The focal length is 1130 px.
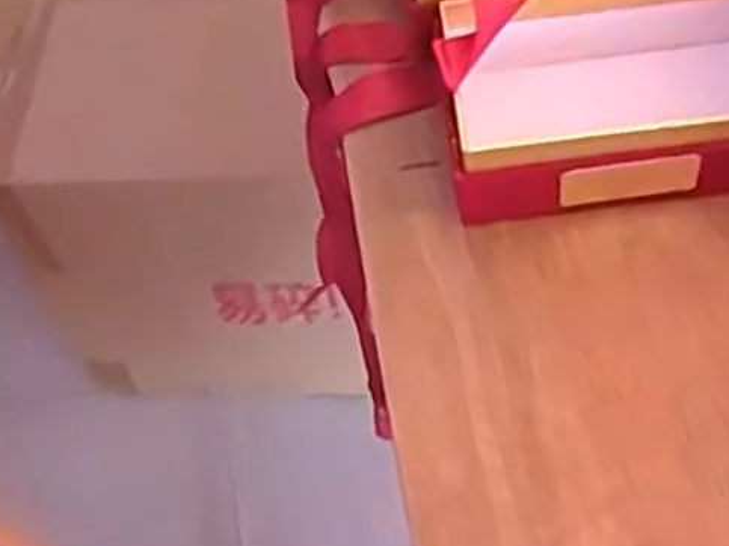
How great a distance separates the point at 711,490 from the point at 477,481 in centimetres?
8.1

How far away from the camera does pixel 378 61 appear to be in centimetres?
52.0

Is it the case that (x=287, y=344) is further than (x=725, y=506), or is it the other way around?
(x=287, y=344)

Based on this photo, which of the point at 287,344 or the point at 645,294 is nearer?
the point at 645,294

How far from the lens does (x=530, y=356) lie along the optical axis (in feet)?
1.401

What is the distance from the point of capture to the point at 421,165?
48.7 centimetres

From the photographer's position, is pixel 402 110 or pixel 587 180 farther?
pixel 402 110

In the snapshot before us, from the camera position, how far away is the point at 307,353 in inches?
47.98

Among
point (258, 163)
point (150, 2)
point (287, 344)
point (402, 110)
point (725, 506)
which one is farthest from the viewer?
point (287, 344)

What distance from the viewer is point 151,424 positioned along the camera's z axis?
4.303ft

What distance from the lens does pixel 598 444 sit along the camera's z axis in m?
0.403

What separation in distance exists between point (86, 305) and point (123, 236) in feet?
0.485

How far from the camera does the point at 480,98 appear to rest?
52.1cm

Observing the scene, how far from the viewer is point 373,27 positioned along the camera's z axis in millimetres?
536

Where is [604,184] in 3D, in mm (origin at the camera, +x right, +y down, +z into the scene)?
(96, -35, 447)

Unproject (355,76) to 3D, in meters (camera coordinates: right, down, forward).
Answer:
(-0.004, -0.091, 0.522)

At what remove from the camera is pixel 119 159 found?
3.239 ft

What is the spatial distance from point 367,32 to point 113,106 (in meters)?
0.532

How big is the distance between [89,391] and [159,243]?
1.149 feet

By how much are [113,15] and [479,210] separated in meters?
0.712

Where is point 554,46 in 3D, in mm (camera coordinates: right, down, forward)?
(85, -101, 499)

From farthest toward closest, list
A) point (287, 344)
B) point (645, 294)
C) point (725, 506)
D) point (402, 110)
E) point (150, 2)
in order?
point (287, 344)
point (150, 2)
point (402, 110)
point (645, 294)
point (725, 506)

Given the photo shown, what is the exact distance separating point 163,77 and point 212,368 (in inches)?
15.12
